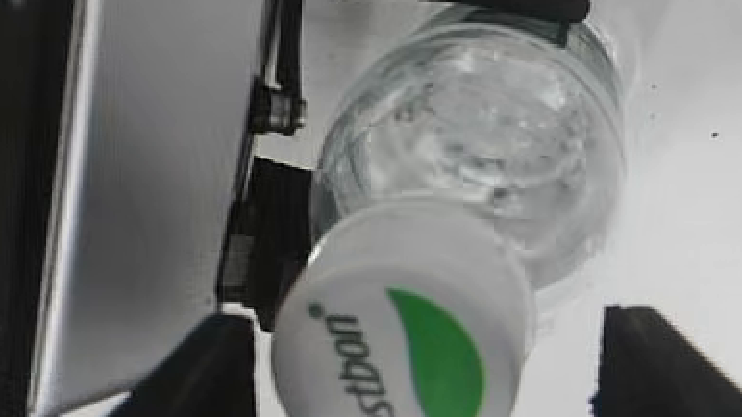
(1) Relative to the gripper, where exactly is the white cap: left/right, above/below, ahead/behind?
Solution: The move is 0.3 centimetres left, 1.0 centimetres up and 0.7 centimetres back.
